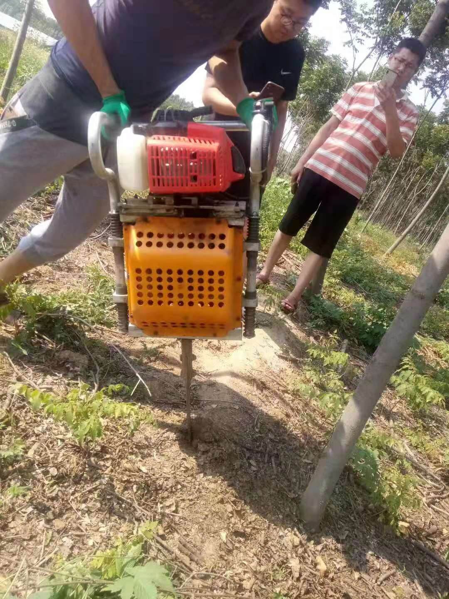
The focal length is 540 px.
**Question:** Of the green work glove at (249,110) and the orange plastic guard at (184,277), which has the smaller depth?
**Answer:** The orange plastic guard.

**Question:** Of the red engine cover at (191,161) and the black nike t-shirt at (269,66), which has the smaller depth?
**Answer:** The red engine cover.

**Question:** Of the striped polo shirt at (359,137) and pixel (128,464), which has the smaller depth?
**Answer:** Pixel (128,464).

**Question:** Of pixel (437,456) and pixel (97,466), which has the smaller depth?
**Answer:** Pixel (97,466).

**Question:** Of pixel (154,472) and the man wearing glasses at (346,162), which has the smaller depth?
**Answer:** Pixel (154,472).

**Question:** Compute the norm of the vector from the black nike t-shirt at (269,66) to the striped polo shirt at (359,137).
**Answer:** 0.57 m.

**Question:** Let me check the distance from the orange plastic guard at (184,277) to the green work glove at (249,110).
**Answer:** 0.66 m.

